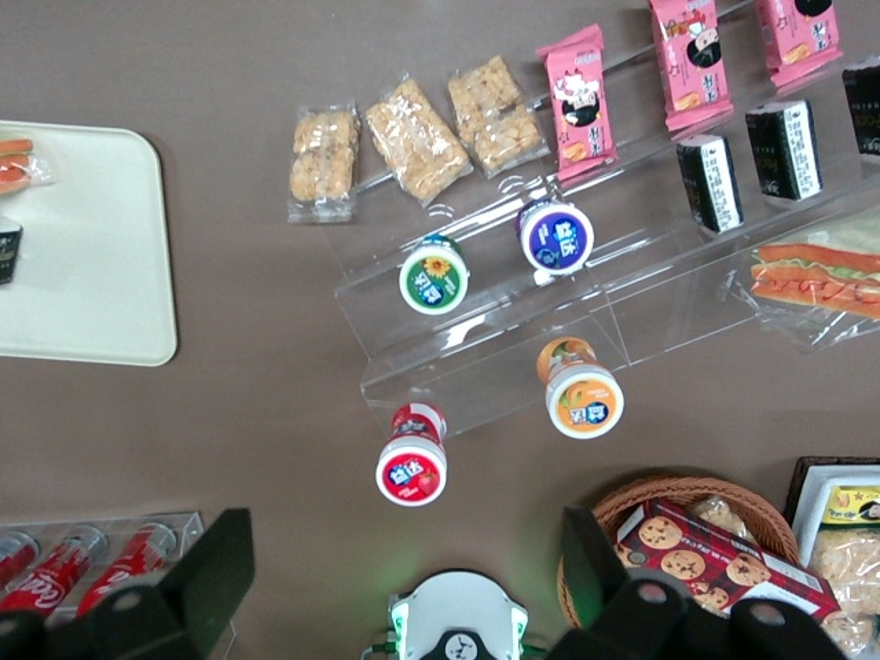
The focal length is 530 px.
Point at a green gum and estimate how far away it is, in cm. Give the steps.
Location: (433, 279)
Opposite edges: (412, 250), (457, 306)
Span in pixels = sqrt((457 - 412)**2 + (306 - 250)**2) = 72 px
Actual span ~ 5.8 cm
Depth = focal length * actual span / span in pixels = 530 * 5.8 / 72 = 42.7 cm
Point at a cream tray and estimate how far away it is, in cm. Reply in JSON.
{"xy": [83, 261], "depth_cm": 59.8}
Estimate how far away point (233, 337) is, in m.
0.625
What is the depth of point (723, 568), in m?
0.594
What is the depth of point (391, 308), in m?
0.610
